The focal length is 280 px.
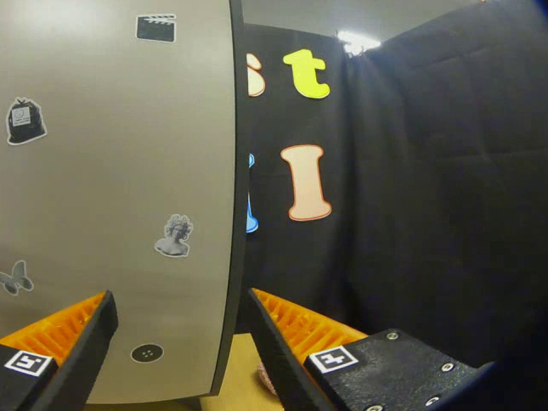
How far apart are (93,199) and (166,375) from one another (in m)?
0.274

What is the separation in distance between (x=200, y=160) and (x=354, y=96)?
113.4cm

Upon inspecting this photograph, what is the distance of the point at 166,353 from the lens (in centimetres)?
26.2

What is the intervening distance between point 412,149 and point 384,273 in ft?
1.683

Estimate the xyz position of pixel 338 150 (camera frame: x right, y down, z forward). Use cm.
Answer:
(27.6, -24.0, 108.2)

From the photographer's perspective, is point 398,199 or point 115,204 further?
point 398,199

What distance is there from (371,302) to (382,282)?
10.0cm

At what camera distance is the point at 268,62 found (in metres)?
1.048

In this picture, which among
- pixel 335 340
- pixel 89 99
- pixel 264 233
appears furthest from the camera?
pixel 264 233

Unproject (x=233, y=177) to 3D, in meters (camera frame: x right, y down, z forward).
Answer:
(-0.042, -0.033, 0.279)

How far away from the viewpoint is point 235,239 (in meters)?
0.290

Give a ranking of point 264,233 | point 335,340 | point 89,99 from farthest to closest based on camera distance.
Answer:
point 264,233 > point 89,99 > point 335,340

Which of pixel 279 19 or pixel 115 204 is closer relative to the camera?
pixel 115 204

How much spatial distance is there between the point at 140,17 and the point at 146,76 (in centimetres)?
8.2

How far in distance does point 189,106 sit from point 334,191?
867 millimetres

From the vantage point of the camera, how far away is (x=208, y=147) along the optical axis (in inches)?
10.09

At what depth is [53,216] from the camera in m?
0.173

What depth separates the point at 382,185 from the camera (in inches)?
39.85

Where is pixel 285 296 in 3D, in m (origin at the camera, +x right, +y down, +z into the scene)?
(0.064, 0.371, 0.942)

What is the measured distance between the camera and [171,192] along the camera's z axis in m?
0.238

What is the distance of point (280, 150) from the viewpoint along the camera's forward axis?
0.986m

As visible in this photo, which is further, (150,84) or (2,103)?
(150,84)

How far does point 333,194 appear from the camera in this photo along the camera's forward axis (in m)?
1.040
